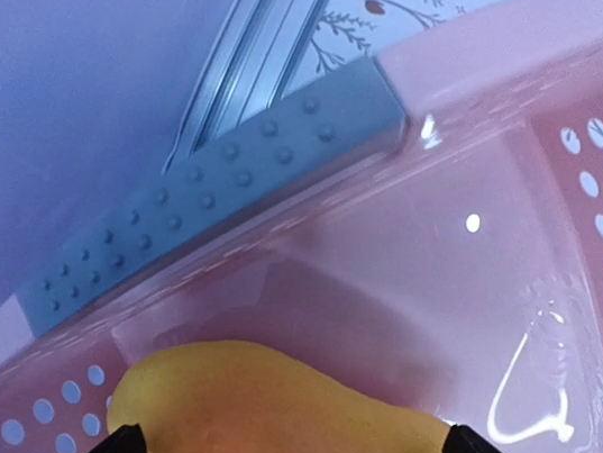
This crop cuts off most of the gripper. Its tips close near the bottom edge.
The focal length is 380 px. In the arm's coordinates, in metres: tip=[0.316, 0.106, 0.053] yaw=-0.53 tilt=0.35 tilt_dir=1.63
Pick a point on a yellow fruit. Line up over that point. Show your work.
Yellow fruit: pixel (275, 435)
Spot straight below the gripper: (294, 449)
Gap right in the image ≈ -0.005 m
Gap up in the image ≈ 0.004 m
Image right, in the arm's axes = (cos(yaw), sin(yaw)) = (cos(-0.53), sin(-0.53)) = (0.863, -0.506)
Image up, in the arm's axes = (-sin(yaw), cos(yaw)) = (0.506, 0.863)
Move = gap right × image right + gap up × image up = -0.005 × (0.863, -0.506) + 0.004 × (0.506, 0.863) = (-0.002, 0.006) m
Goal = tip + move = (0.316, 0.106) + (-0.002, 0.006) = (0.314, 0.112) m
Distance to move = √((-0.002)² + 0.006²) = 0.006 m
Lined up to begin with (within 0.02 m)? 0.006 < 0.02, so yes
